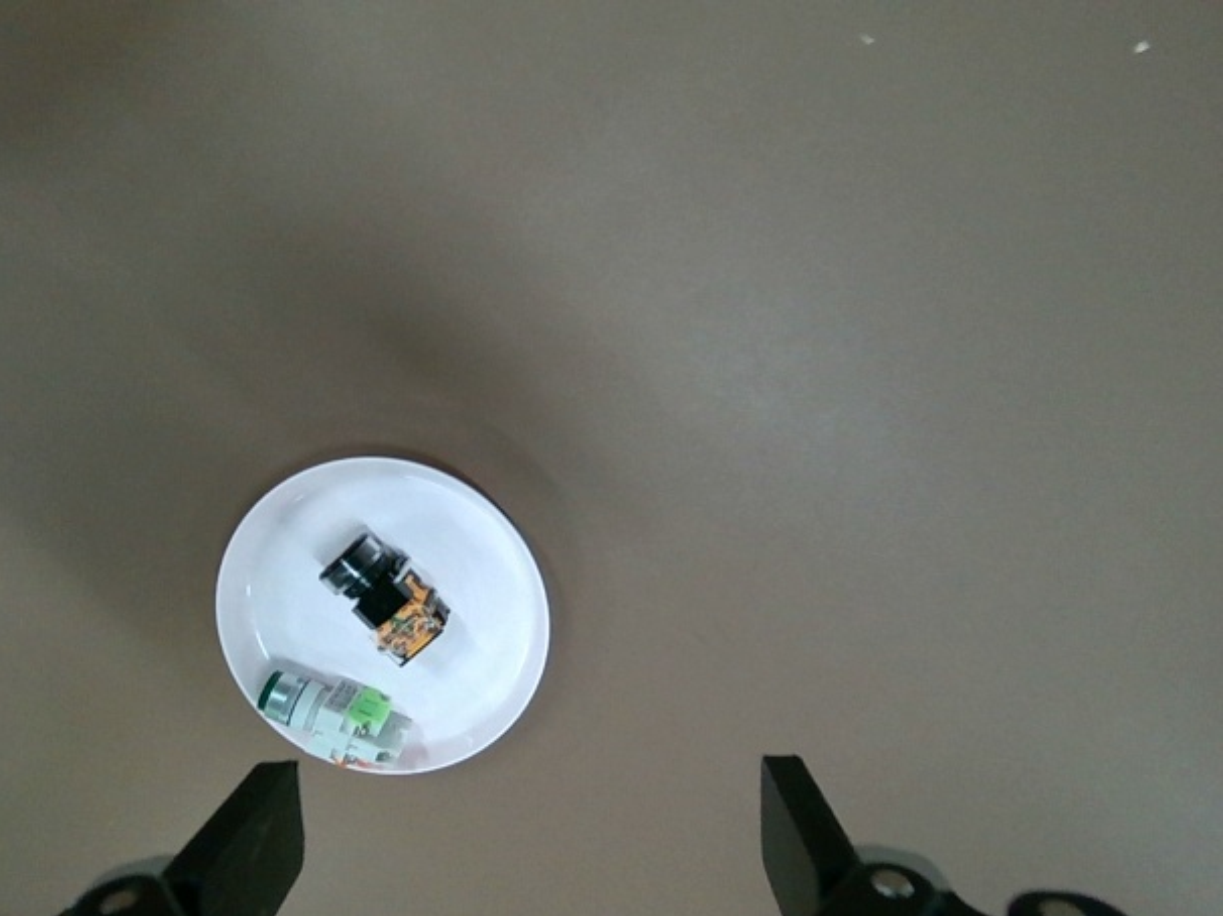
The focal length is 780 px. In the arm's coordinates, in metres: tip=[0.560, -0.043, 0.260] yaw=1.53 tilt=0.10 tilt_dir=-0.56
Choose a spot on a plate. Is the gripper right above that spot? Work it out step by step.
Plate: pixel (479, 525)
Going straight down, the gripper lands at: (582, 497)
Gap right in the image ≈ -0.055 m
Gap up in the image ≈ -0.014 m
Image right, in the arm's axes = (cos(yaw), sin(yaw)) = (cos(1.53), sin(1.53)) = (0.041, 0.999)
Image up, in the arm's axes = (-sin(yaw), cos(yaw)) = (-0.999, 0.041)
Move = gap right * image right + gap up * image up = -0.055 * (0.041, 0.999) + (-0.014) * (-0.999, 0.041) = (0.012, -0.056) m
New position = tip + move = (0.560, -0.043) + (0.012, -0.056) = (0.572, -0.099) m
Distance to move = sqrt(0.012^2 + (-0.056)^2) = 0.057 m
Lined up (within 0.02 m)? 0.057 >= 0.02, so no
